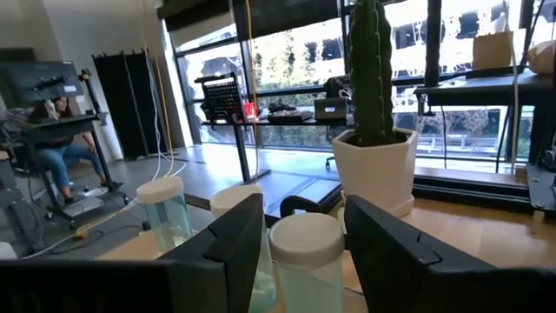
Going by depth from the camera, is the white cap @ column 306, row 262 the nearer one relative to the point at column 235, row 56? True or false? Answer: true
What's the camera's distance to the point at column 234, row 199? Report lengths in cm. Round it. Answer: approximately 14cm
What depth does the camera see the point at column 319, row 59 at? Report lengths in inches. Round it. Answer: approximately 131in
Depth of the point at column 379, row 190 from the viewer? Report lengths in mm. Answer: approximately 478mm
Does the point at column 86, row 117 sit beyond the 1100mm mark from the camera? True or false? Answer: true
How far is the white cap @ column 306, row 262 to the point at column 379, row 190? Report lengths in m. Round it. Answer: approximately 0.42m
